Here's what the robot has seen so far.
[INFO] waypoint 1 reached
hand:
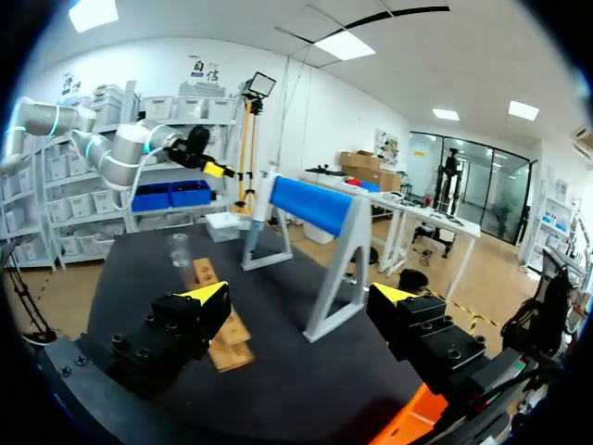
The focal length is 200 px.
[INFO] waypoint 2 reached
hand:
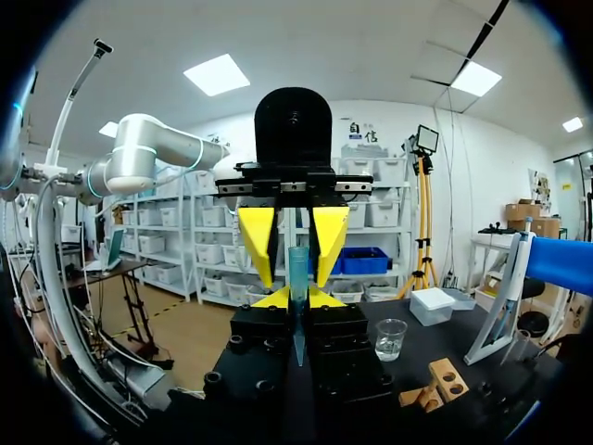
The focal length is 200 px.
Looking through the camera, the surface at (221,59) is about 4.5 ft away.
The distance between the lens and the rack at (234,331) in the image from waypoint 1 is 0.8 ft.
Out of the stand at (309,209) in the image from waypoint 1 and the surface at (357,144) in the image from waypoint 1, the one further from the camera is the surface at (357,144) in the image from waypoint 1.
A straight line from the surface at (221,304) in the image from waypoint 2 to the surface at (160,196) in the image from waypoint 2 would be 5.8 ft long.
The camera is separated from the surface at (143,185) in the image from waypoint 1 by 5.5 ft.
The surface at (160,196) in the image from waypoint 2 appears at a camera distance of 7.6 ft.
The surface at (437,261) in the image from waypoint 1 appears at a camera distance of 7.0 ft.
